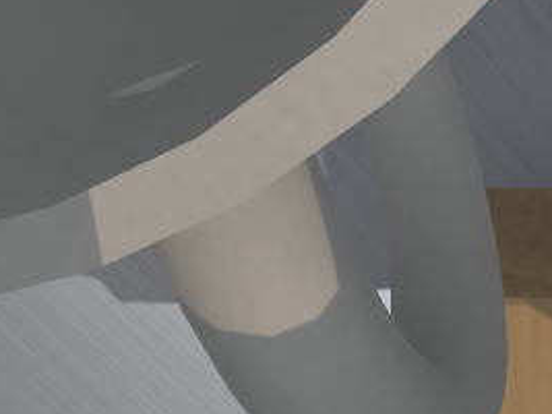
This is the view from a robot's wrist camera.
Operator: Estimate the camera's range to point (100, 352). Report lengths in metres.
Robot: 0.161 metres.
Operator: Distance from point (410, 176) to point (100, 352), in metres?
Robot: 0.070 metres.
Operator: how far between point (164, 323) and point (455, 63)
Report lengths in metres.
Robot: 0.053 metres.
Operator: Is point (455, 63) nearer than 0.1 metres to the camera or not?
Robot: No.
